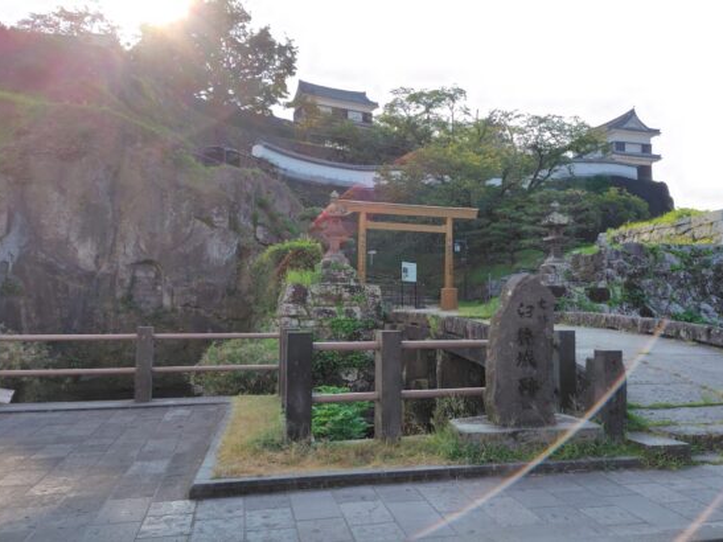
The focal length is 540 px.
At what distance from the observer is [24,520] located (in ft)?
11.3

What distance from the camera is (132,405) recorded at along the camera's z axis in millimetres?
6991

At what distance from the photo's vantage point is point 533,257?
24641 millimetres

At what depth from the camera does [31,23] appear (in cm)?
2511

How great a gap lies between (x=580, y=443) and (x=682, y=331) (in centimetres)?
573

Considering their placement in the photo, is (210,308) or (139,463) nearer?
(139,463)

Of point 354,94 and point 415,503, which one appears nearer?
point 415,503

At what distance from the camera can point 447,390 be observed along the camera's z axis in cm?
506

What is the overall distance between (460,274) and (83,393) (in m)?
16.8

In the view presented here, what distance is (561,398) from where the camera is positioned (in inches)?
209

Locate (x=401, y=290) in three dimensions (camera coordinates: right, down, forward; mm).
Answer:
(1629, 778, 21928)

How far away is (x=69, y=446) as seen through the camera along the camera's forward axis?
519cm

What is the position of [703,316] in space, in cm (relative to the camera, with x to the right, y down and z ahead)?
(797, 106, 1219)

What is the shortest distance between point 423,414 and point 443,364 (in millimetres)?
1810

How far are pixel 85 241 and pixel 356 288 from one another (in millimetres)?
9670

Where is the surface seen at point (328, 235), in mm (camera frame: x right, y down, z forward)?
(-842, -908, 14132)

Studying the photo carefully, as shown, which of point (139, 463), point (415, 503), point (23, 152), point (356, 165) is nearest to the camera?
point (415, 503)

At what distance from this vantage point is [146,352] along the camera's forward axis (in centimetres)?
705

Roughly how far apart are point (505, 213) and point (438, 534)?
21.4m

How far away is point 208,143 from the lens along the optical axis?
29486 mm

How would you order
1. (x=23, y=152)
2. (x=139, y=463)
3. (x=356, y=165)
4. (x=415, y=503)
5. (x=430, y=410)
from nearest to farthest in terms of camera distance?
(x=415, y=503)
(x=139, y=463)
(x=430, y=410)
(x=23, y=152)
(x=356, y=165)

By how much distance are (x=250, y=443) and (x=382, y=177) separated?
2221 cm
